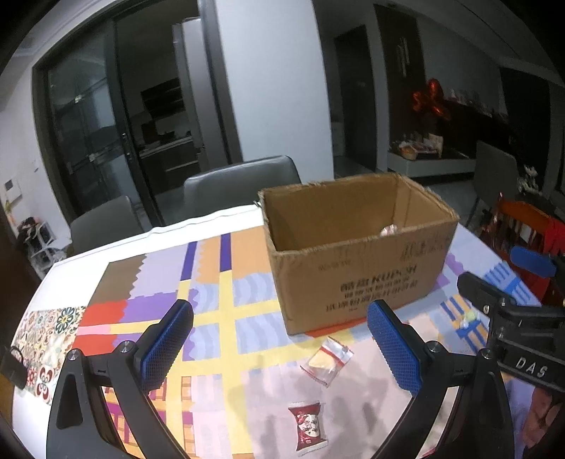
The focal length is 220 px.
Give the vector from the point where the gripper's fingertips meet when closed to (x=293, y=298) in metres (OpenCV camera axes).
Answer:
(0.014, 0.027, 0.094)

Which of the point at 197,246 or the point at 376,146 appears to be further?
the point at 376,146

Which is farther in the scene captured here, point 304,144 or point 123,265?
point 304,144

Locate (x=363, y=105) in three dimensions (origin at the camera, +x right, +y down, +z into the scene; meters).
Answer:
(1.143, -1.848, 2.414)

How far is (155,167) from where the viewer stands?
9.283 ft

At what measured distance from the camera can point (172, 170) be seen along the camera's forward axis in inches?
115.37

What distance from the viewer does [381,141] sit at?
2299mm

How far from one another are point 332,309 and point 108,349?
39.7 cm

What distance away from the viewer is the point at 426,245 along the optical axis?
0.207 m

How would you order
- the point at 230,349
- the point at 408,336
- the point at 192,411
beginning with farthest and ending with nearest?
the point at 230,349, the point at 192,411, the point at 408,336

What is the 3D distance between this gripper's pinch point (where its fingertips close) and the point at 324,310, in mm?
138

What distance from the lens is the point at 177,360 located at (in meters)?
0.259

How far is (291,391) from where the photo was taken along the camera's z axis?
21.5 cm

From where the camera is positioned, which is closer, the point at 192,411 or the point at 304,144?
the point at 192,411

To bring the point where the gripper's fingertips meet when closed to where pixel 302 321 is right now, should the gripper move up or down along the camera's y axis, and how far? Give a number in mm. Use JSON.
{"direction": "down", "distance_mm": 67}

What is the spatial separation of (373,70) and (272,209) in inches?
108.85

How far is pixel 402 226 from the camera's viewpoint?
334 mm

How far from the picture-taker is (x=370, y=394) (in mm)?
192

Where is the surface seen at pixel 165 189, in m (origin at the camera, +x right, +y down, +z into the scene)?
(-1.814, -0.810, 3.039)

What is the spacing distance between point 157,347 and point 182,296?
33.3cm

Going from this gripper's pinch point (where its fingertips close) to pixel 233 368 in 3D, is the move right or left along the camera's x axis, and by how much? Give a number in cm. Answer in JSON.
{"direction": "left", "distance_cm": 6.1}

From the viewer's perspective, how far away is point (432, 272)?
0.243m

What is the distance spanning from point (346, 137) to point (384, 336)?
369.4cm

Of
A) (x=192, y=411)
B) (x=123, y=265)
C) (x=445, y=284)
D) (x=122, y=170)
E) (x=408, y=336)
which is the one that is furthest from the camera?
(x=122, y=170)

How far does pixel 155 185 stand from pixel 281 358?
11.506ft

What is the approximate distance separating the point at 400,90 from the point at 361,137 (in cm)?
104.2

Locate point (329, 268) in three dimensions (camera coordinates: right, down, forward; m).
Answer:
(0.048, 0.027, 0.205)
